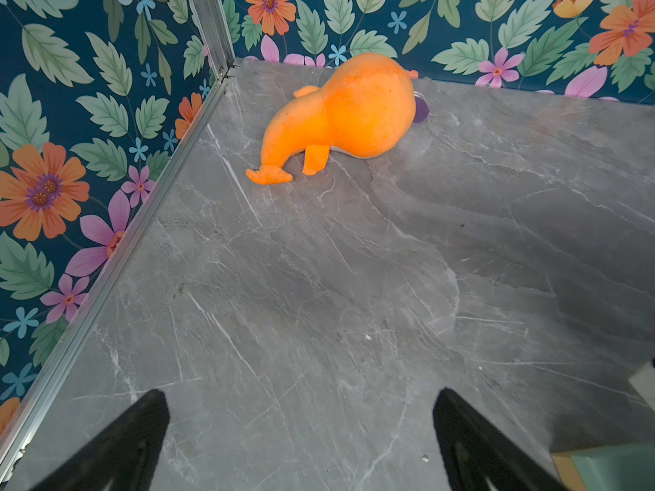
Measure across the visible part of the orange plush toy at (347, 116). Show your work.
Physical size ≈ 22.6 cm
Endpoints: (248, 176), (410, 79)
Size in the image = sqrt((410 - 248)^2 + (176 - 79)^2) = 189 px
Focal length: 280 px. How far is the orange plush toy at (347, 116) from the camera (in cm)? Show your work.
Depth = focal length * physical size / size in the image = 280 * 22.6 / 189 = 33.5 cm
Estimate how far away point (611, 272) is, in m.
0.294
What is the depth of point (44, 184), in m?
0.304
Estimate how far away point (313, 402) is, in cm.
26.3
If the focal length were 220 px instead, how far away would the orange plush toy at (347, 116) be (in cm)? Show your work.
Depth = focal length * physical size / size in the image = 220 * 22.6 / 189 = 26.3 cm
